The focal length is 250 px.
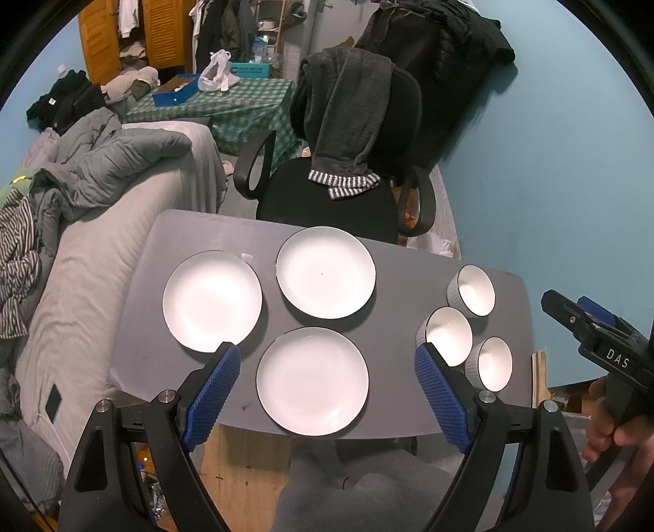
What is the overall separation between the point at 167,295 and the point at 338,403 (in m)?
0.33

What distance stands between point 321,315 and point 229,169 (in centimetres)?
129.7

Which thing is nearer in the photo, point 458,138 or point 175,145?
point 175,145

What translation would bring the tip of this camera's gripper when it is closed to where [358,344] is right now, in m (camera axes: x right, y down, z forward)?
(0.056, 0.082, 0.282)

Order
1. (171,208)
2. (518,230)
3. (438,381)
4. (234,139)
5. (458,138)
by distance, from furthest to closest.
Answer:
1. (234,139)
2. (458,138)
3. (171,208)
4. (518,230)
5. (438,381)

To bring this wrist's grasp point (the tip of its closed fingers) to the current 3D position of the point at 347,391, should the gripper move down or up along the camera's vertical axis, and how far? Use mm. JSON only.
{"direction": "down", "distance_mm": 149}

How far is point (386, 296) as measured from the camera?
0.46 m

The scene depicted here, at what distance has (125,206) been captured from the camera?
2.214 feet

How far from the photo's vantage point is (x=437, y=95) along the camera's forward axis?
74.9 centimetres

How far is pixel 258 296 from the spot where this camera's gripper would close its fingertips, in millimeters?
279

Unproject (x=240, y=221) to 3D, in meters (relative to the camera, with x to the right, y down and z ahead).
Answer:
(-0.168, -0.107, 0.464)

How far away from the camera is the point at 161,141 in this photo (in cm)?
66.5

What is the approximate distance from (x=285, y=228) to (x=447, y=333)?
37.4 centimetres

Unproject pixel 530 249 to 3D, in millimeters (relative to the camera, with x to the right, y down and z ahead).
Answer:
(587, -76, 537)

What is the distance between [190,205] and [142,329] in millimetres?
770

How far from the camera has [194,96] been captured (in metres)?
1.12

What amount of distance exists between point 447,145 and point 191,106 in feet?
4.74

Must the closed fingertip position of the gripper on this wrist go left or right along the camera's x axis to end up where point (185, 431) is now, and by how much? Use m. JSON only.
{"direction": "left", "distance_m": 0.045}

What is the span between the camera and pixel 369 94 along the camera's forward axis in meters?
0.64

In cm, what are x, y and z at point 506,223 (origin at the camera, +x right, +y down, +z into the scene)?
(58.4, -16.9, 64.5)

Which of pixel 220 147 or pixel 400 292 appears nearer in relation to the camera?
pixel 400 292

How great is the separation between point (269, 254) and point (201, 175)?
0.81 meters

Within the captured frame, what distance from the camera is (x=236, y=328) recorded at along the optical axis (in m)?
0.38

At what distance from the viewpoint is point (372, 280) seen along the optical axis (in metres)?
0.43

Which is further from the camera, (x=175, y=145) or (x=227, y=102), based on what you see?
(x=227, y=102)

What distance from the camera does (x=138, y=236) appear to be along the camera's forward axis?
0.67 metres

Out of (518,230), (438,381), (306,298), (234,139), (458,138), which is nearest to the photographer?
(438,381)
